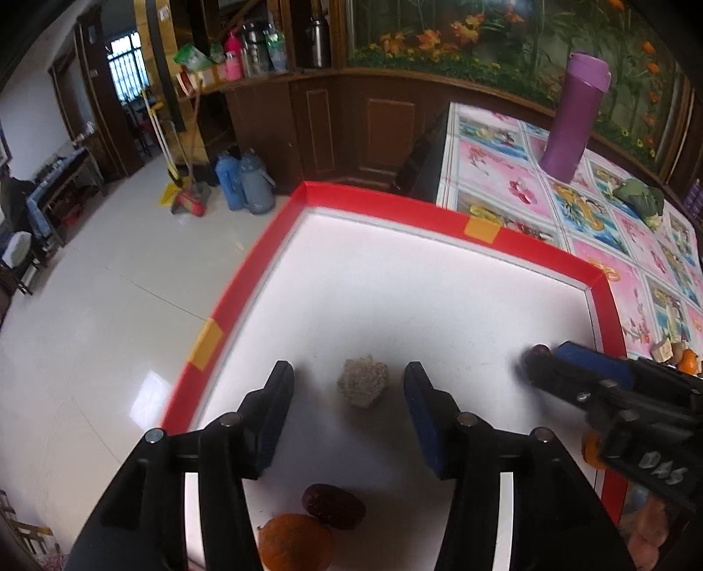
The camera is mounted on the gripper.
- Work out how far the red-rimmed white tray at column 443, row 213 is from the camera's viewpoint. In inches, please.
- approx. 6.8 in
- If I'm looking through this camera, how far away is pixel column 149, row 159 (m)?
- approx. 2.385 m
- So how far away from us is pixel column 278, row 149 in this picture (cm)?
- approx. 126.0 cm
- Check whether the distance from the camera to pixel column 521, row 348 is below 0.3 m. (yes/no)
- yes
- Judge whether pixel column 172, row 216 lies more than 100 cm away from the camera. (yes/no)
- yes
